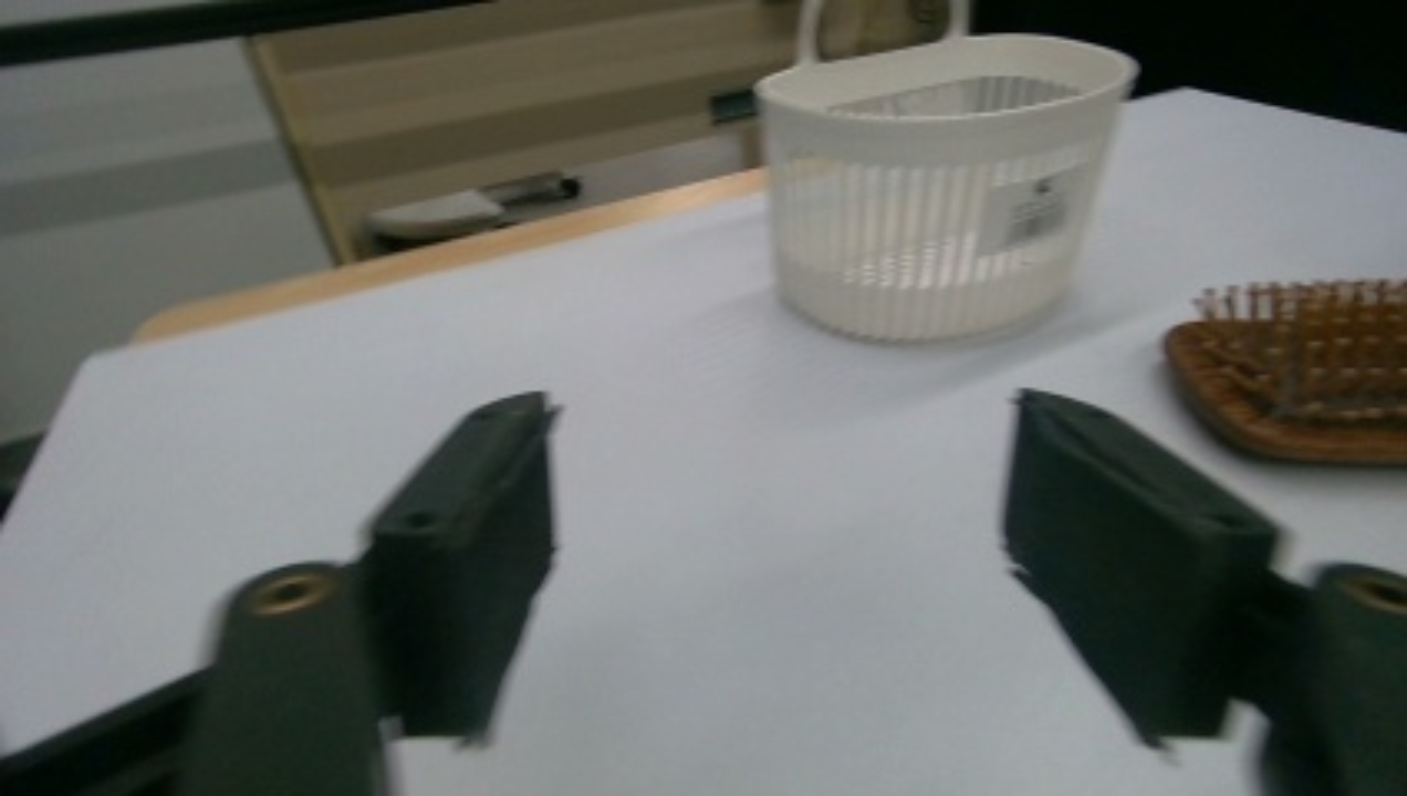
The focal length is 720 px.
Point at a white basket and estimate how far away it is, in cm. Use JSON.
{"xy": [934, 140], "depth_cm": 26.3}
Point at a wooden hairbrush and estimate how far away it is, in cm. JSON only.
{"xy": [1285, 359], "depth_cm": 25.5}
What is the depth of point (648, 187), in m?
2.226
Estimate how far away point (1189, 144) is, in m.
0.503
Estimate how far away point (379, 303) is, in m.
0.395
